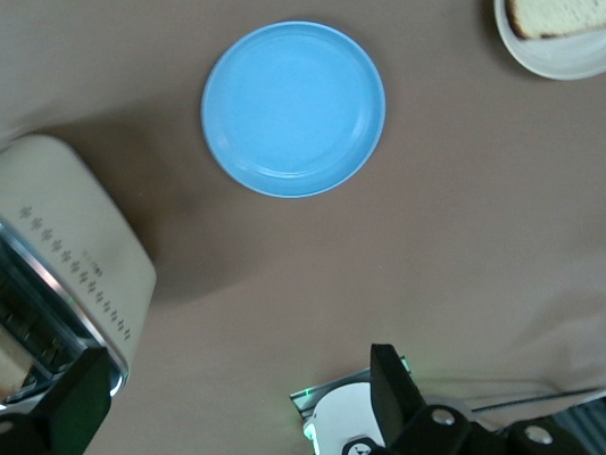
Query: Hooking the toaster and towing it leftward across the picture would take it which way, away from the centre or toward the centre? Answer in JSON.
Result: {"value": "away from the centre"}
Query: Which vertical edge of the frame is not the closest one to the toaster, right or left? Answer in JSON.
Result: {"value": "right"}
